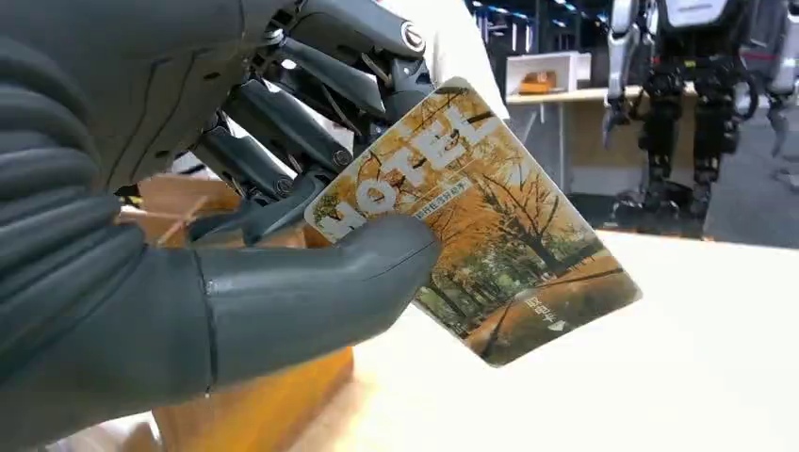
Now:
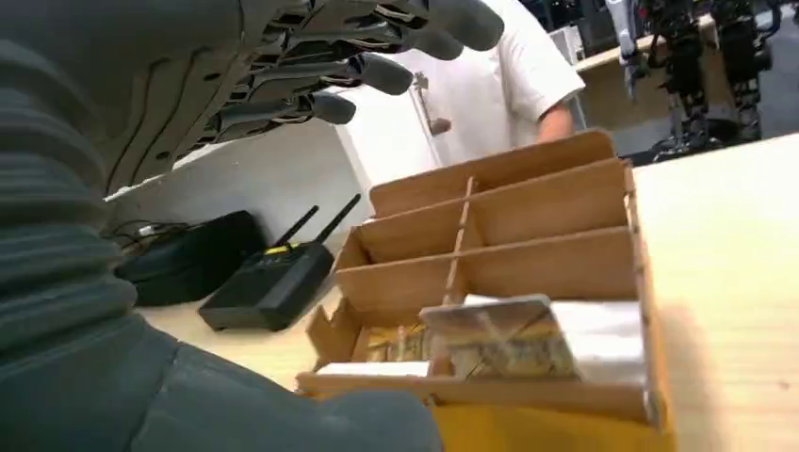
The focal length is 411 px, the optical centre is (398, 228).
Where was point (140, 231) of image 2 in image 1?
hidden
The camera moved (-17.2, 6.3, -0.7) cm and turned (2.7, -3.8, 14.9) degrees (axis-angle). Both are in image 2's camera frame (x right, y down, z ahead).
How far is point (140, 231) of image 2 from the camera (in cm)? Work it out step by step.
Match in image 1: hidden, so can't triangulate
Estimated depth ≈ 100.6 cm
